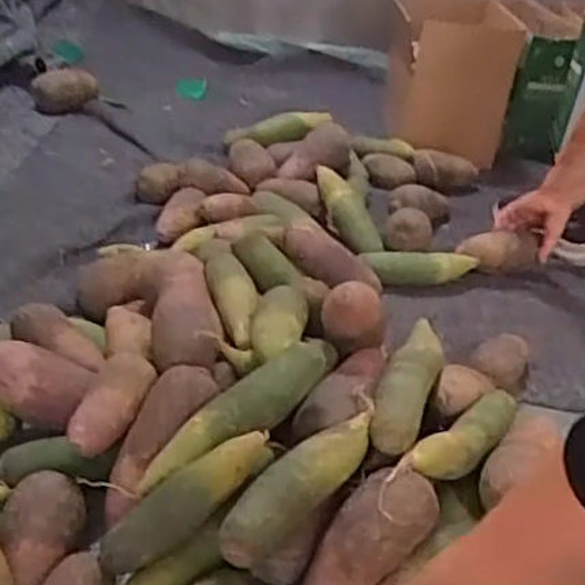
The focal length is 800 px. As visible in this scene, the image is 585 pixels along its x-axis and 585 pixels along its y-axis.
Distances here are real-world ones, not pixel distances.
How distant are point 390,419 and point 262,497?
6.55 inches

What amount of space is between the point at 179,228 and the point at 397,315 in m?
0.385

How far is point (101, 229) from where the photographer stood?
4.423 ft

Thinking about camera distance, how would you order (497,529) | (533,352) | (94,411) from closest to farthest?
1. (497,529)
2. (94,411)
3. (533,352)

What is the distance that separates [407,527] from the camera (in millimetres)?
724

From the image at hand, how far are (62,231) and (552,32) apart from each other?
145.5 centimetres

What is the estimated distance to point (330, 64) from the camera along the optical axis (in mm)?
2261

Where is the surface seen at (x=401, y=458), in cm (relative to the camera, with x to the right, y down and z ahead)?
(10.6, 16.2, 77.6)

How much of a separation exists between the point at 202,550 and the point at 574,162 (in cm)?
79.1

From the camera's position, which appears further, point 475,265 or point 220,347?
point 475,265

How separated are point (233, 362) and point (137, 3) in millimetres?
1748

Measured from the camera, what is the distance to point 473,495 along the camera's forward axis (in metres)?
0.815

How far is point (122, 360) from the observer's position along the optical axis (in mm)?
833

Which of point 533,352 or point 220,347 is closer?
point 220,347

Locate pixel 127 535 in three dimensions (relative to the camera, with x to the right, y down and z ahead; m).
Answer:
(-0.146, 0.214, 0.693)

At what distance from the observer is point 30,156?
5.221ft

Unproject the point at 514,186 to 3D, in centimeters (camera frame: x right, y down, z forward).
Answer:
(47.3, -22.6, 173.3)

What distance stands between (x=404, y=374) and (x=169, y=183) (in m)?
0.697

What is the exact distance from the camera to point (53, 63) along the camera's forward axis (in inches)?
77.64

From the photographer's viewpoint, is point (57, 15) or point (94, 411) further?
point (57, 15)

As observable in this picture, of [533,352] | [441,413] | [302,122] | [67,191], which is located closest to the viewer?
[441,413]

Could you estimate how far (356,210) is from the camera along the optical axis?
140.2 cm

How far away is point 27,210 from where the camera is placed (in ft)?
4.513
